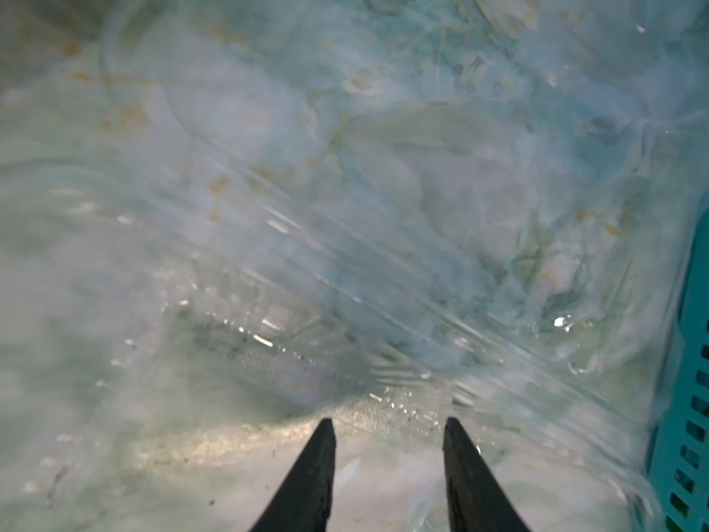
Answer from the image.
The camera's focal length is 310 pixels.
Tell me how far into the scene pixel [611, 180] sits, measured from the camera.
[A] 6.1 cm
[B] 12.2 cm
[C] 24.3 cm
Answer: B
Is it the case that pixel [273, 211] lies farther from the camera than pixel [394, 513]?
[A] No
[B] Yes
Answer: A
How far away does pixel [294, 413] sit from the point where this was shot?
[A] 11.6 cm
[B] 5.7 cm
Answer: A
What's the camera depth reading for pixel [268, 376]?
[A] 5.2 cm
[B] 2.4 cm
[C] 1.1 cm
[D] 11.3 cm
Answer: D
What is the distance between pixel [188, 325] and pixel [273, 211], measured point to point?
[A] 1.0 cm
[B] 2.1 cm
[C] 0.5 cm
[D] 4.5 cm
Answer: D
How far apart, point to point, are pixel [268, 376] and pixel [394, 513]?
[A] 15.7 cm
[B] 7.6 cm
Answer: B
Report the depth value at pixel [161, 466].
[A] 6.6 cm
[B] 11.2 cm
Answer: B
